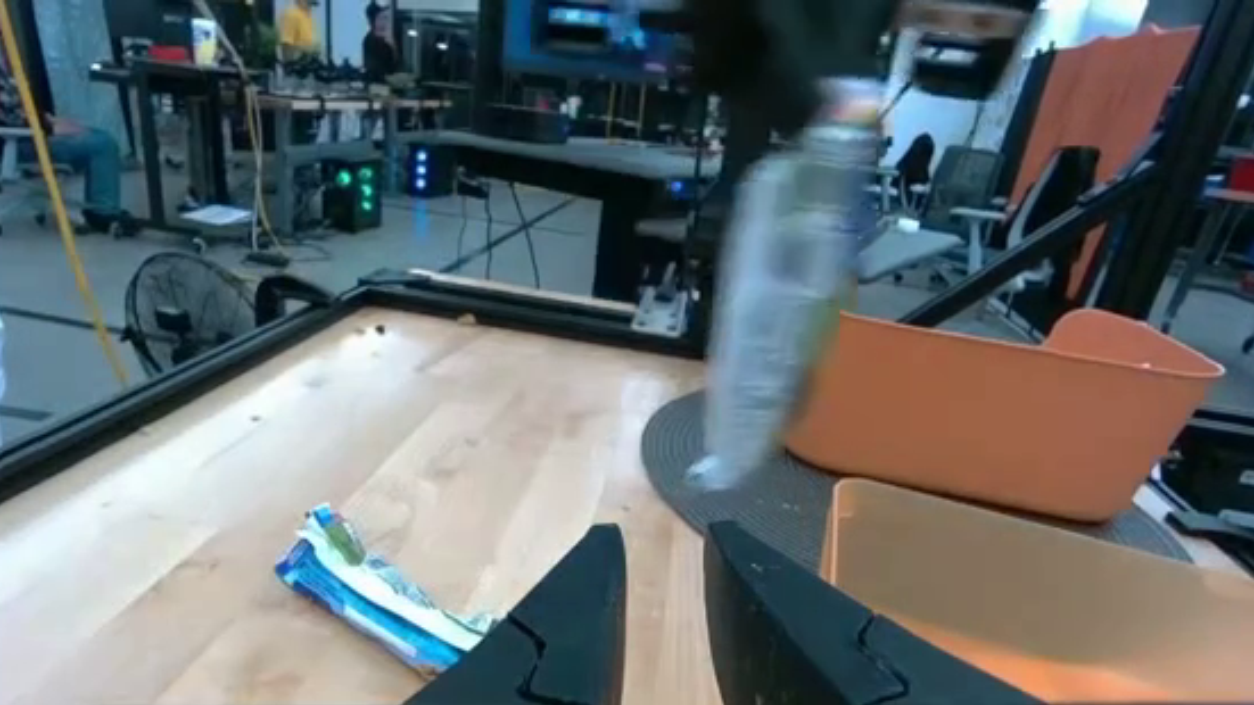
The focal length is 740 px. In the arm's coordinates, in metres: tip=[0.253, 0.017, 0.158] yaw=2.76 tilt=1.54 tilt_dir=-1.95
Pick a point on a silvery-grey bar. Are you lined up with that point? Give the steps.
Silvery-grey bar: at (779, 283)
Where the gripper would land if it went straight down: below the image
Offset right in the image ≈ 0.037 m
Offset up in the image ≈ 0.106 m
Image right, in the arm's axes = (cos(yaw), sin(yaw)) = (cos(2.76), sin(2.76)) = (-0.928, 0.372)
Image up, in the arm's axes = (-sin(yaw), cos(yaw)) = (-0.372, -0.928)
Move = offset right · image right + offset up · image up = 0.037 · (-0.928, 0.372) + 0.106 · (-0.372, -0.928) = (-0.074, -0.085) m
Target = tip + move = (0.253, 0.017) + (-0.074, -0.085) = (0.179, -0.068) m
Distance to move = √((-0.074)² + (-0.085)²) = 0.113 m
Lined up (within 0.02 m)? 0.113 ≥ 0.02, so no
